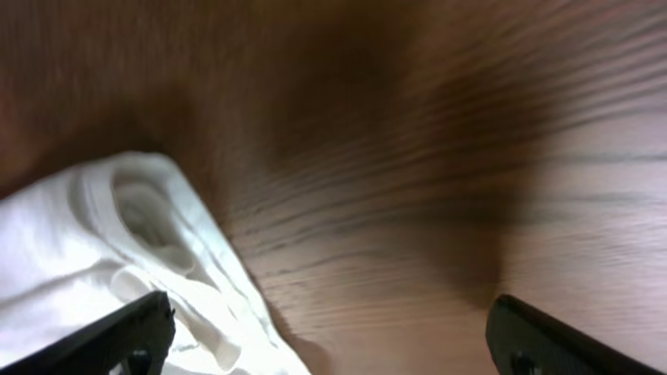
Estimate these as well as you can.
[request] how far to the white garment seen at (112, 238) from the fingertips
(in cm) No need to be exact.
[reply] 9
